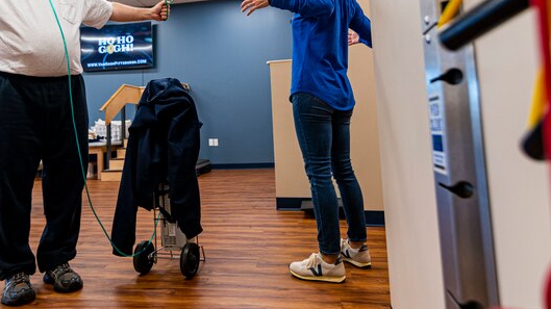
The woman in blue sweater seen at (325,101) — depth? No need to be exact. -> Approximately 2.5 m.
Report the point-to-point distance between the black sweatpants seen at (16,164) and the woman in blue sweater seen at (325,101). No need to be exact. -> Approximately 1.5 m.
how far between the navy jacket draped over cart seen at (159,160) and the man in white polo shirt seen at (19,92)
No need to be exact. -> Approximately 0.7 m.
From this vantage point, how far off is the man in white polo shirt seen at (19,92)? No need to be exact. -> Approximately 2.5 m.
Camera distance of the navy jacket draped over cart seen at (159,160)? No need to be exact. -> Approximately 2.7 m.
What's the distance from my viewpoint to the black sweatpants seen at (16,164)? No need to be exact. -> Approximately 2.5 m.
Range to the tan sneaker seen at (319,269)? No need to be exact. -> Approximately 2.5 m.
